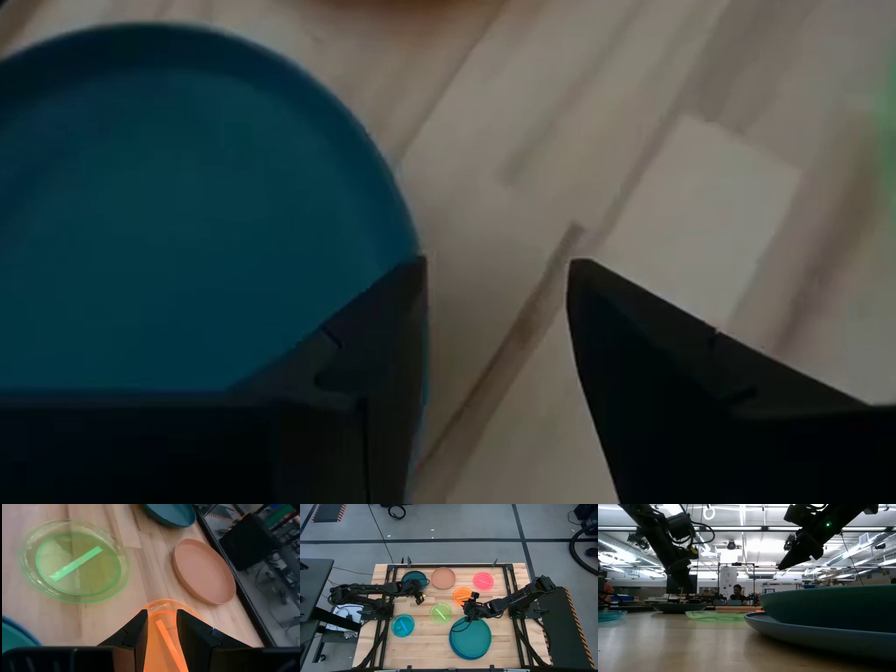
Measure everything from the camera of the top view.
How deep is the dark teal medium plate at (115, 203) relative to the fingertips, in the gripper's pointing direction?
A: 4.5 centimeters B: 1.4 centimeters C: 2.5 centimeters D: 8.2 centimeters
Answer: D: 8.2 centimeters
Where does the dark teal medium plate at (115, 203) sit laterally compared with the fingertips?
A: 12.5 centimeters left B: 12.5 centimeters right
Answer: A: 12.5 centimeters left
